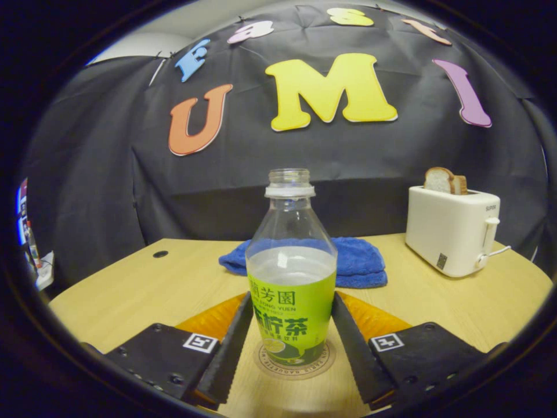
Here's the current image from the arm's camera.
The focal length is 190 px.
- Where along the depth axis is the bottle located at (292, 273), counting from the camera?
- about 9.5 centimetres
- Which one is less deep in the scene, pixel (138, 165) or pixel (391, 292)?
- pixel (391, 292)
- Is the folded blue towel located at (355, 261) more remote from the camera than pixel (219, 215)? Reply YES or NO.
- NO
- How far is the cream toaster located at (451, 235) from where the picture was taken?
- about 20.6 centimetres
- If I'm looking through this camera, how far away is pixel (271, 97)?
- about 48.4 centimetres
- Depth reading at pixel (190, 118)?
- about 60.9 centimetres
